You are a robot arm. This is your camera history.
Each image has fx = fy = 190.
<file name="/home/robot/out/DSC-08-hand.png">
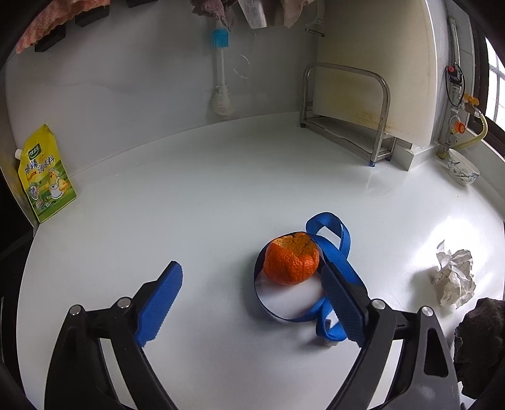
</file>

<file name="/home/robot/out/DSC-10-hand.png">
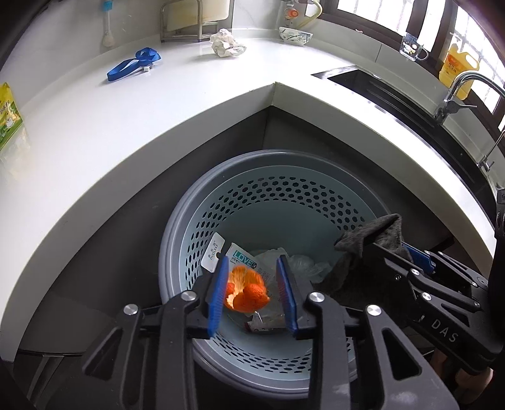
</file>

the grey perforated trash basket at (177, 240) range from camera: 160 millimetres
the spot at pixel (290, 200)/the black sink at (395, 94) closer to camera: The spot at pixel (290, 200)
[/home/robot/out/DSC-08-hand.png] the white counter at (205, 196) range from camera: 247 millimetres
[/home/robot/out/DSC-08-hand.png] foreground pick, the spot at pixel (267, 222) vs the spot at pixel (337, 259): The spot at pixel (337, 259)
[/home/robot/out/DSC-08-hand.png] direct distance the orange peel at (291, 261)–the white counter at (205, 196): 155 millimetres
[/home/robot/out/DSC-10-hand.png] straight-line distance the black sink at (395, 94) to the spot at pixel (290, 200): 534 millimetres
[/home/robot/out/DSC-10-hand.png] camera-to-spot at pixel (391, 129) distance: 183 millimetres
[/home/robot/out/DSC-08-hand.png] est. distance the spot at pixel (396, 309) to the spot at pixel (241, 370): 141 millimetres
